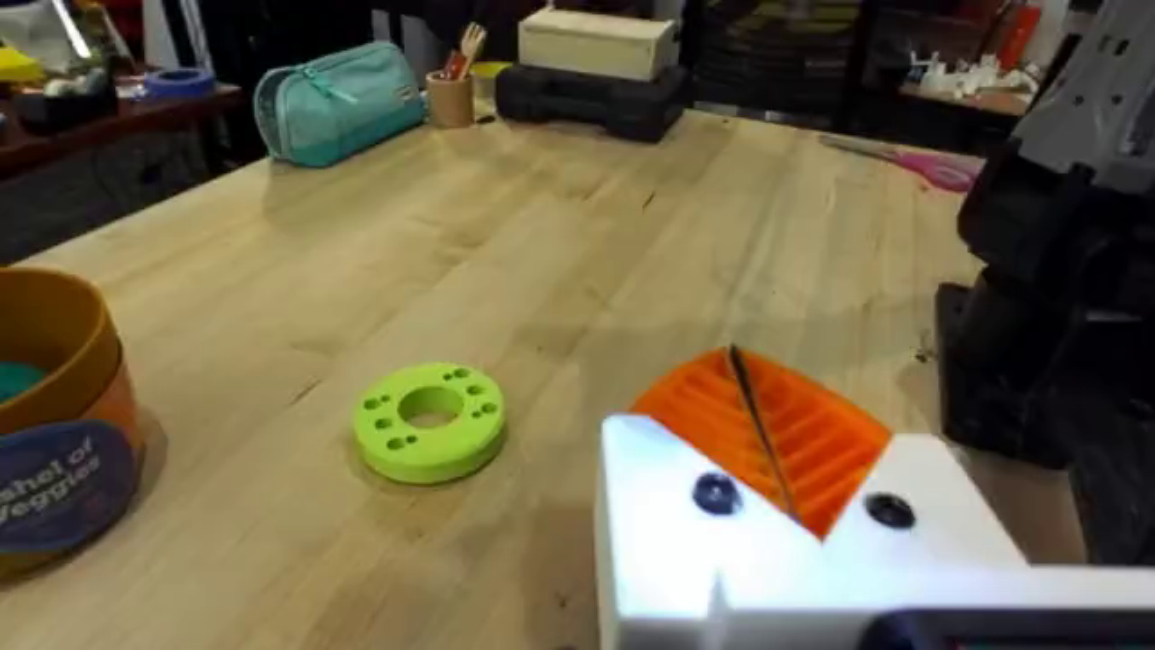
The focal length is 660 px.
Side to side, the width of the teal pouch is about 112 mm.
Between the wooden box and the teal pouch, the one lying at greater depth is the wooden box.
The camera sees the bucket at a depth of 288 mm.
